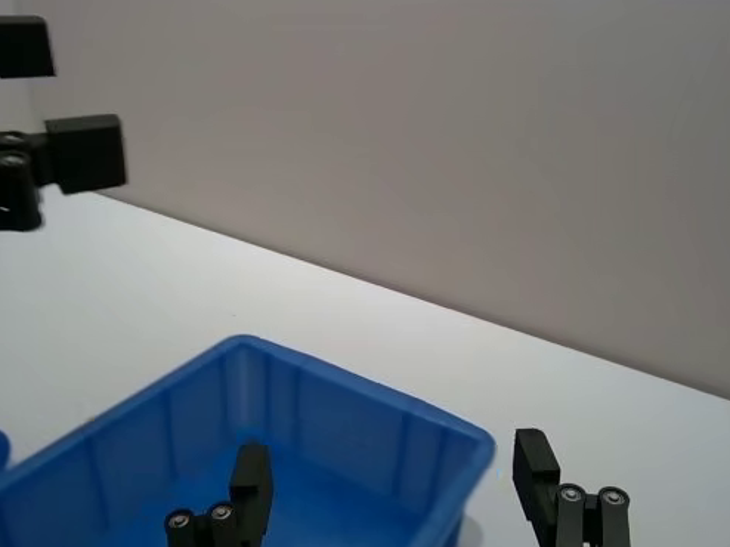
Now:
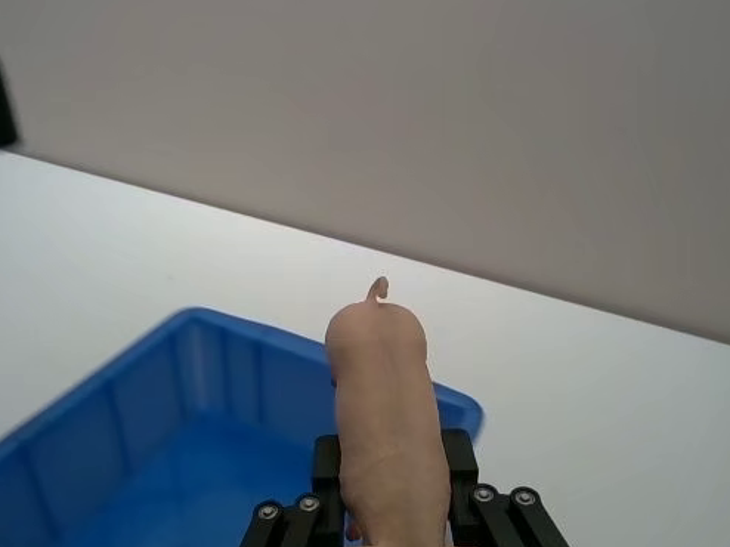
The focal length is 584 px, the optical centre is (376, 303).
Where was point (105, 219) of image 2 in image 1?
[171, 254]
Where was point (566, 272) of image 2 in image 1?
[596, 328]
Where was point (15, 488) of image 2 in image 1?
[80, 475]
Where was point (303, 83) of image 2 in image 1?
[358, 141]
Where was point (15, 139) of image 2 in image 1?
[123, 183]
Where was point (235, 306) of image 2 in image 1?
[281, 339]
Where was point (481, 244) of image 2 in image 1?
[514, 297]
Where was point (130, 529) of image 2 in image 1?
hidden
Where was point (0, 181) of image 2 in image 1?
[83, 215]
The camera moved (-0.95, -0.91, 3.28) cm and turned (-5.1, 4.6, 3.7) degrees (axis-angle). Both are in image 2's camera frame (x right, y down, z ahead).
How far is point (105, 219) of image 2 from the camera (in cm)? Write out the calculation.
Match in image 1: (171, 254)
Lens distortion: small
With the camera's turn undone = (171, 254) rotated by (5.1, -4.6, -3.7) degrees = (110, 214)
Disparity in x = 110 - 105 = 5 px, too small to triangulate
Depth by eye ≈ 56.1 cm
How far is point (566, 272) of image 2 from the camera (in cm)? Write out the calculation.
Match in image 1: (596, 328)
Lens distortion: small
With the camera's turn undone = (596, 328) rotated by (5.1, -4.6, -3.7) degrees = (544, 264)
Disparity in x = 544 - 566 = -22 px
Pixels from centre = 544 - 376 = 168 px
Depth = (focal length × move right - pixels from centre × move ahead) / disparity = (584 × (-0.95) - 168 × 3.28) / (-22) = (-554.8 - 551.04) / (-22) = -1105.84 / (-22) = 50.3 cm
